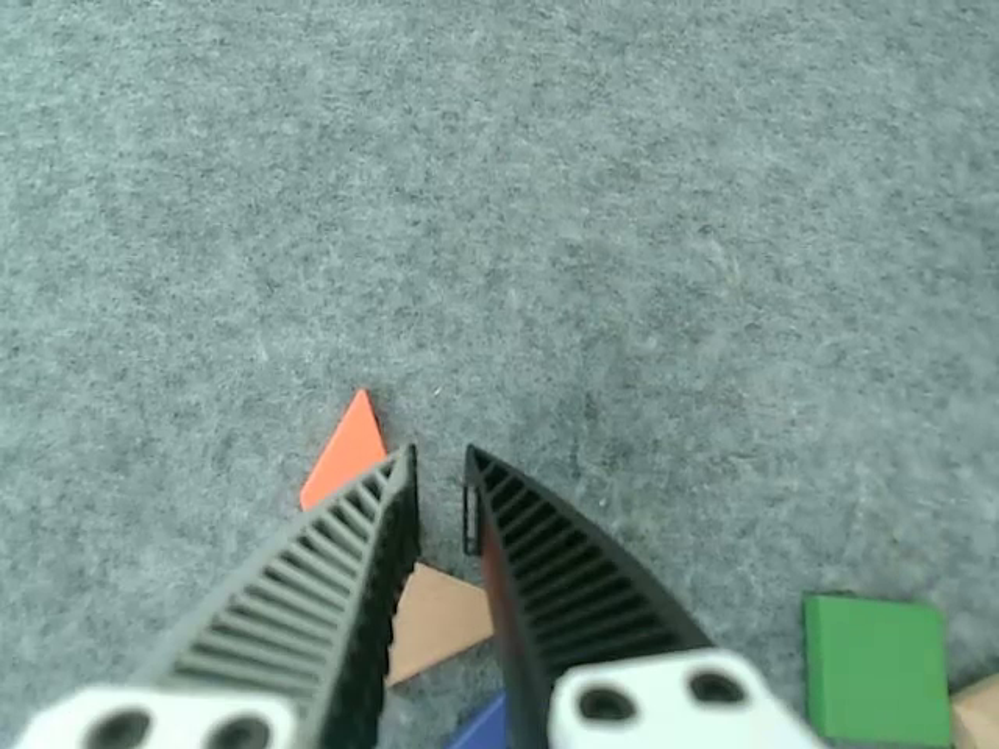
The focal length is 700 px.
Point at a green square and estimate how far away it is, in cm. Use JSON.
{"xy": [874, 670], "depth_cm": 18.8}
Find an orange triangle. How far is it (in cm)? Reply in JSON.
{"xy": [347, 453], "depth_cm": 18.8}
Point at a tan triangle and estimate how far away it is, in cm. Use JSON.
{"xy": [440, 617], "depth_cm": 17.6}
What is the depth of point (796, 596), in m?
0.200
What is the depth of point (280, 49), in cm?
25.1
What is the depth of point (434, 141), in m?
0.244
